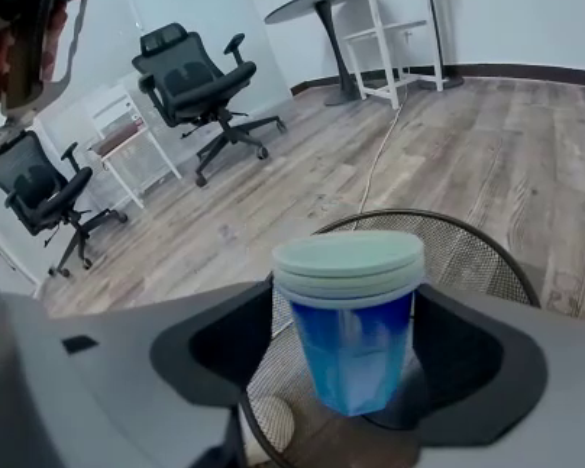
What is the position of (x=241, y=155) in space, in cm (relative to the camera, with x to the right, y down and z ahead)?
(-31.8, -44.9, 124.6)

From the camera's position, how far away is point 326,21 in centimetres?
96.2

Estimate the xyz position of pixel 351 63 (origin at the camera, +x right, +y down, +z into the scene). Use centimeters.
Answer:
(44.7, -142.1, 141.2)

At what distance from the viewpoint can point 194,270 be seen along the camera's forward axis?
2.290 ft

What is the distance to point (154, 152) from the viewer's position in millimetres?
1629

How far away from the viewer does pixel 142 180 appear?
5.479ft

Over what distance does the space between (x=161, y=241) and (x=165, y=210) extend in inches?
11.58

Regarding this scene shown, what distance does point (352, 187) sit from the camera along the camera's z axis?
0.64 meters

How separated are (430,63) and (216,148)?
149.9 cm

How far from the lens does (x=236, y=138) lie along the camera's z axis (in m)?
1.17

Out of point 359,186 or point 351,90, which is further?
point 351,90

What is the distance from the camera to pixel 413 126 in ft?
2.36

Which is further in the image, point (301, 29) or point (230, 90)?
point (301, 29)

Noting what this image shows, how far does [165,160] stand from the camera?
1432mm

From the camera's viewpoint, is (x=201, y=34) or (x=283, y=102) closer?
(x=201, y=34)

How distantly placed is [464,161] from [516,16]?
103.4 cm

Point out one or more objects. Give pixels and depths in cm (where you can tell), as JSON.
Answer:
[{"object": "black wire-mesh trash bin", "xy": [491, 261]}, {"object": "blue paper cup", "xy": [352, 322]}, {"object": "grey-brown plank floor", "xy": [527, 148], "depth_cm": 39.4}, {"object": "thin cable", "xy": [378, 154]}]

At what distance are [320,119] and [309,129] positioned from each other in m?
0.14
